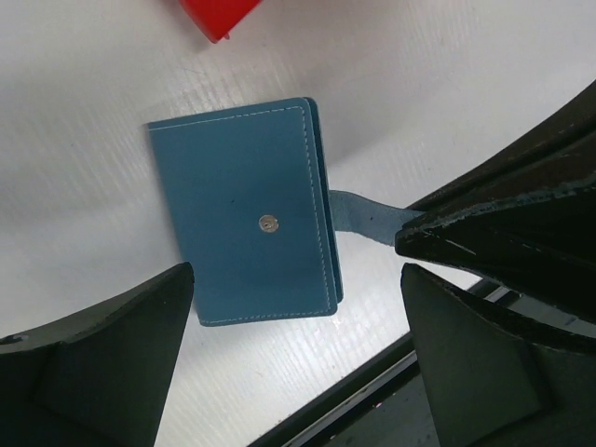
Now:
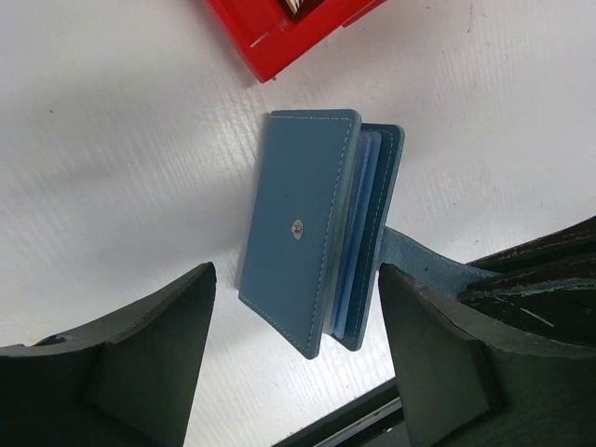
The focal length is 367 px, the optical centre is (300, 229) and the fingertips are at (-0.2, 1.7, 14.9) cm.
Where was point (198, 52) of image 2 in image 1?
[140, 13]
